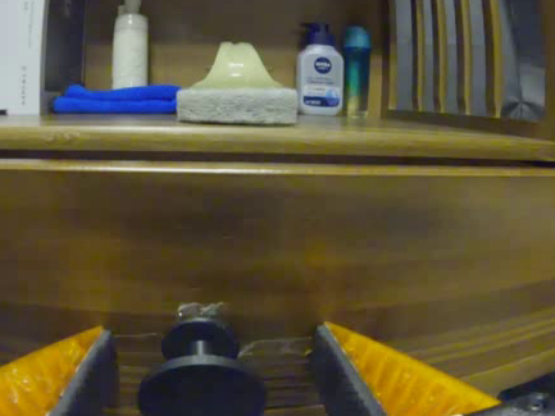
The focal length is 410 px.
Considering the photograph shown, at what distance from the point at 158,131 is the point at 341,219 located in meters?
0.103

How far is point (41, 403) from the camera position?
0.286 ft

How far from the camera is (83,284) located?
132 millimetres

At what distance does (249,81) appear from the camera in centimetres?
22.9

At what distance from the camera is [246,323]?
0.148 meters

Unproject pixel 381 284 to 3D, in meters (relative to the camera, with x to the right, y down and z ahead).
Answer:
(0.040, 0.034, 0.153)

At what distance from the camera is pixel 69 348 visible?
0.399ft

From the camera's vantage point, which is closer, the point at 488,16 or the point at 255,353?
the point at 255,353

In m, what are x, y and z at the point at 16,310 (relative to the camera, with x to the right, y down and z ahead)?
(-0.097, 0.048, 0.130)

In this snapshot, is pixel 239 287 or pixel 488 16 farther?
pixel 488 16

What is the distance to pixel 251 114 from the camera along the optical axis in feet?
0.742

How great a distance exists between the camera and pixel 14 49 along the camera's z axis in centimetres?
31.9

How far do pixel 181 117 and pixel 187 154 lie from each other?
5.2 cm

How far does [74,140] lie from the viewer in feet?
0.591

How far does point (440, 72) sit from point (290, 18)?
0.234 m

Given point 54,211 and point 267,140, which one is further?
point 267,140

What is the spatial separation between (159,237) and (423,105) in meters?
0.436

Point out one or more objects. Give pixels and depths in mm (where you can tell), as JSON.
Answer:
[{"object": "pale sponge", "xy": [236, 88], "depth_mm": 226}, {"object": "countertop", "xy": [203, 138], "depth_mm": 190}, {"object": "slim teal bottle", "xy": [356, 68], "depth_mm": 544}, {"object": "folded blue cloth", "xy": [115, 95], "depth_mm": 374}, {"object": "white pump bottle", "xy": [130, 36], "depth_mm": 445}, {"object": "black round drawer knob", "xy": [201, 385]}]
